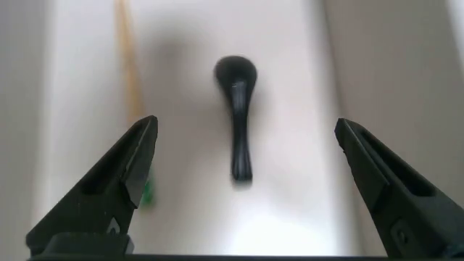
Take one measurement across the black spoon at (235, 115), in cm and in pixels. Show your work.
Real size ≈ 13.8 cm
Edges: (235, 56), (235, 181)
Apparent size = 181 - 56 = 125 px
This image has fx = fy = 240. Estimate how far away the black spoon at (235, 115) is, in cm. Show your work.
Distance from the camera = focal length × real size / apparent size = 240 × 13.8 / 125 = 26.5 cm
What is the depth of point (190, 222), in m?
0.24
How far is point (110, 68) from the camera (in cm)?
26.8
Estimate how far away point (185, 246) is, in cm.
23.8
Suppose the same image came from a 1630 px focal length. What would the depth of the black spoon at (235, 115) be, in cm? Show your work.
Distance from the camera = focal length × real size / apparent size = 1630 × 13.8 / 125 = 180.0 cm
